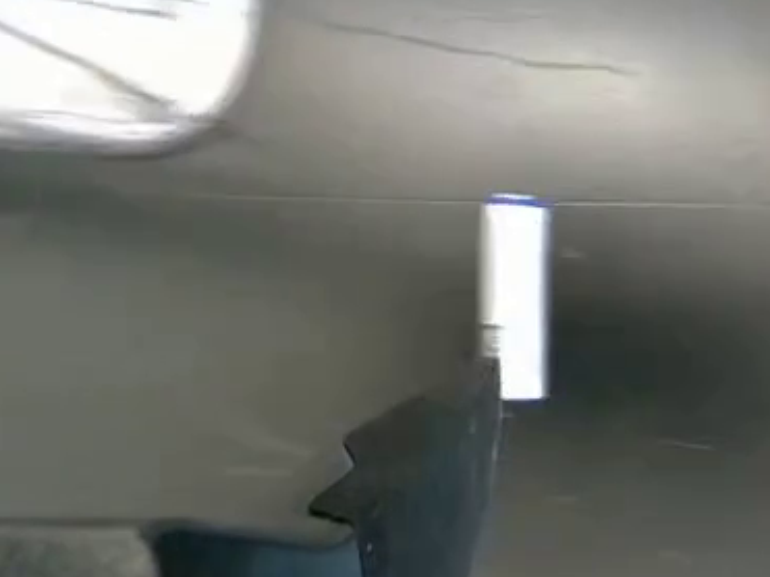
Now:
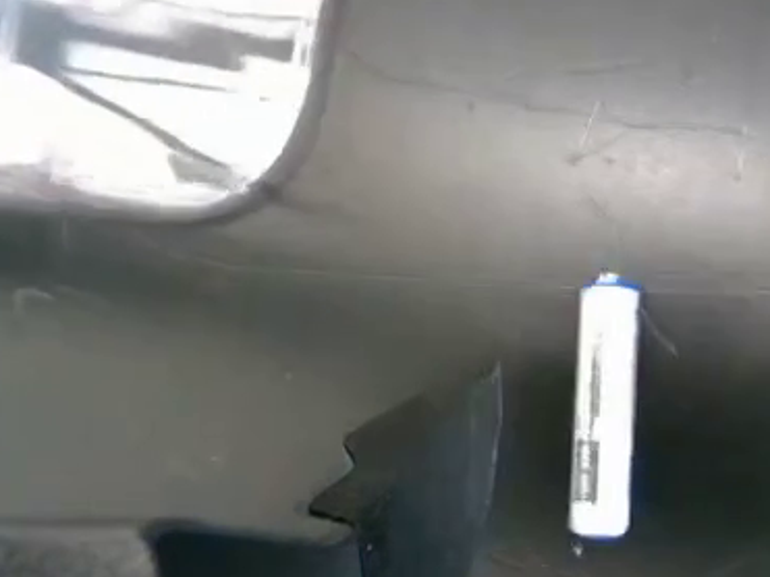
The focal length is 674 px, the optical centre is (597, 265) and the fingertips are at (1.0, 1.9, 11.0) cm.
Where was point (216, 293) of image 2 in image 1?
[166, 220]
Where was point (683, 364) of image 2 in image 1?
[583, 263]
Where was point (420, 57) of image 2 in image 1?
[349, 5]
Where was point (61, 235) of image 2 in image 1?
[10, 168]
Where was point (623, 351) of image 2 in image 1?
[529, 255]
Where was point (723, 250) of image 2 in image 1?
[614, 170]
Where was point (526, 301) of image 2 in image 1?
[444, 216]
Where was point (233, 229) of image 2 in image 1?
[183, 159]
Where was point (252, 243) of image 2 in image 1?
[199, 173]
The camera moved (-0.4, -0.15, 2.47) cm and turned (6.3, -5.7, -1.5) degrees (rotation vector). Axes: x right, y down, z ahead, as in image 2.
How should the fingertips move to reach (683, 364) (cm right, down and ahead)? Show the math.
Same point in image 1: (583, 263)
Lens distortion: small
Without the rotation = (583, 263) rotated by (-6.3, 5.7, 1.5) degrees = (649, 338)
Disparity in x = 649 - 683 = -34 px
Pixels from centre = 649 - 597 = 52 px
Depth = (focal length × move right - pixels from centre × move ahead) / disparity = (674 × (-0.4) - 52 × 2.47) / (-34) = (-269.6 - 128.44) / (-34) = -398.04 / (-34) = 11.7 cm
Right of the camera = (x - centre x) × depth / focal length = (683 - 597) × 11.7 / 674 = 1.5 cm
Down from the camera = (y - centre y) × depth / focal length = (364 - 265) × 11.7 / 674 = 1.7 cm
From the fingertips = (right, down, depth) - fingertips = (1.5, 1.7, 11.7) - (1.0, 1.9, 11.0) = (0.5, -0.2, 0.7) cm
Would closing now pinch that exact spot? maybe
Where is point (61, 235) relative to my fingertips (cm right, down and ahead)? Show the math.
Same point in image 1: (10, 168)
Lens distortion: small
Without the rotation = (10, 168) rotated by (-6.3, 5.7, 1.5) degrees = (125, 234)
Disparity in x = 125 - 61 = 64 px
Pixels from centre = 125 - 597 = -472 px
Depth = (focal length × move right - pixels from centre × move ahead) / disparity = (674 × (-0.4) - (-472) × 2.47) / 64 = (-269.6 - (-1165.84)) / 64 = 896.24 / 64 = 14.0 cm
Right of the camera ≈ -11.3 cm
Down from the camera ≈ -0.6 cm
From the fingertips = (right, down, depth) - fingertips = (-11.3, -0.6, 14.0) - (1.0, 1.9, 11.0) = (-12.3, -2.5, 3.0) cm
Would closing now pinch that exact spot? no
